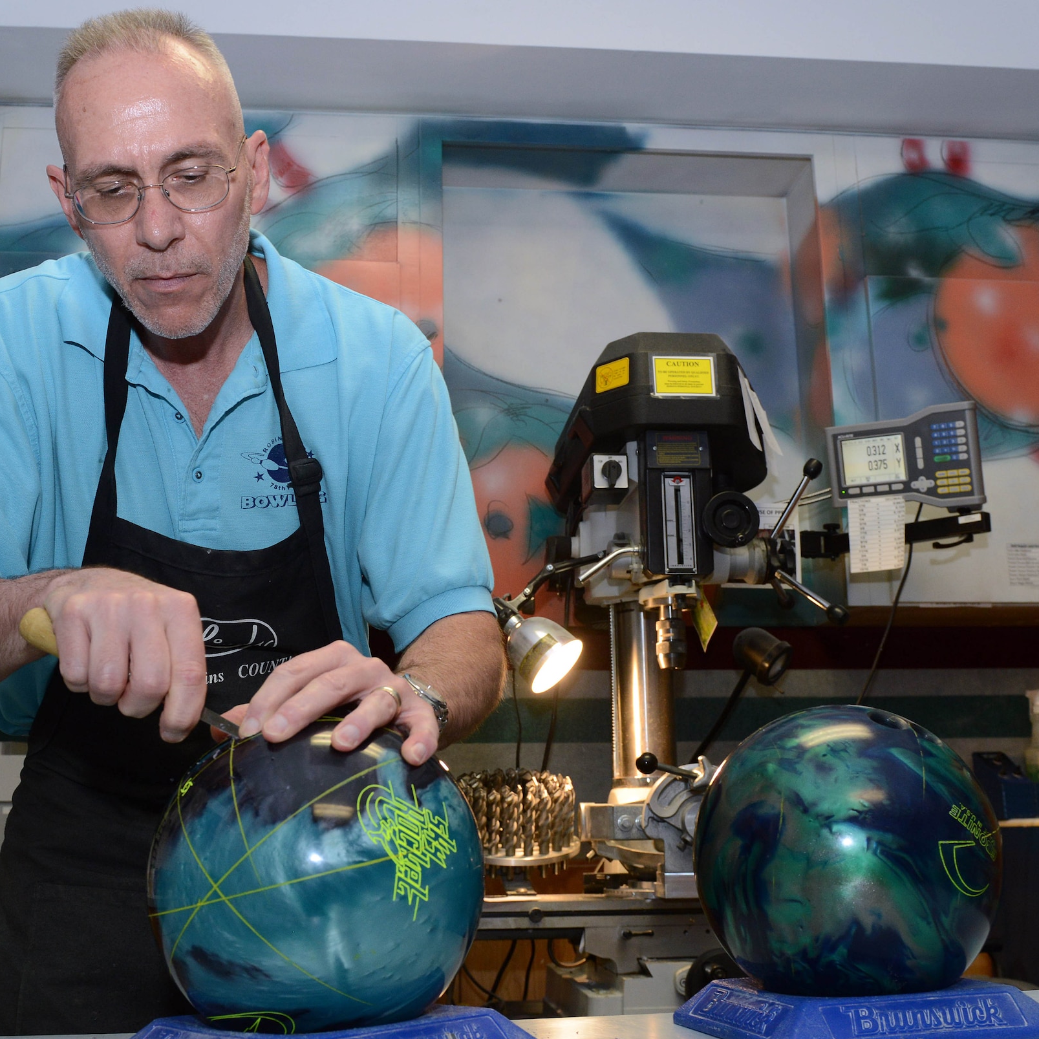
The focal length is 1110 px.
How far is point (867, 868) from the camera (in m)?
0.87
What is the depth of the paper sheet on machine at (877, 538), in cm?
260.7
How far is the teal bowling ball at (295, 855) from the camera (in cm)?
76.3
